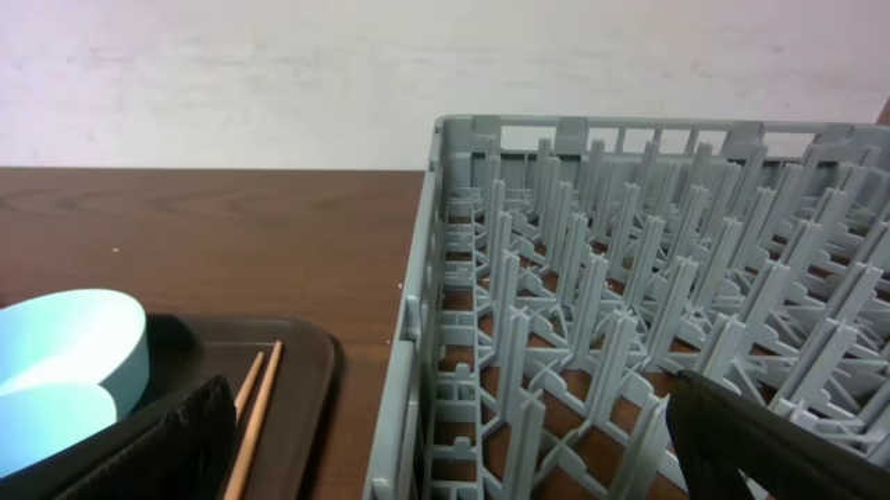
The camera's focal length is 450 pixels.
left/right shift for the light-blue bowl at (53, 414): 17 cm left
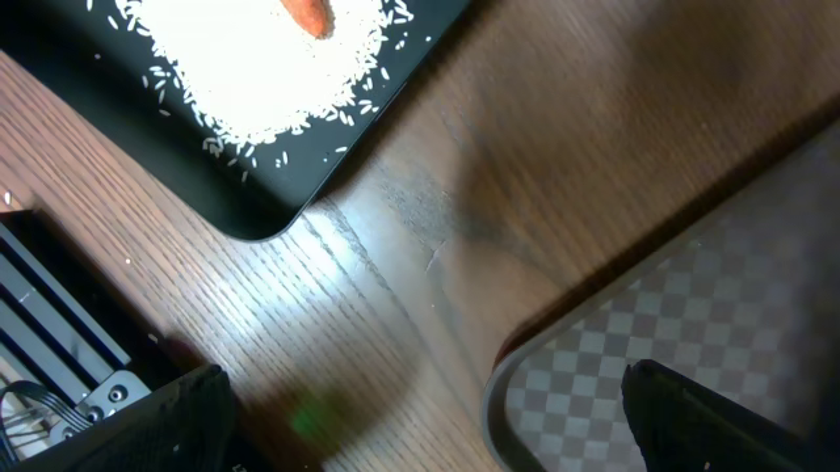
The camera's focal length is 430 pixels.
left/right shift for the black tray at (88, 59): 17 cm left
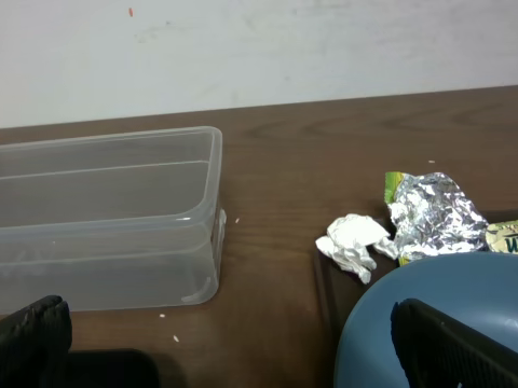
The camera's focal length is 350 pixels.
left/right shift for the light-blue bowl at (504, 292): 18 cm right
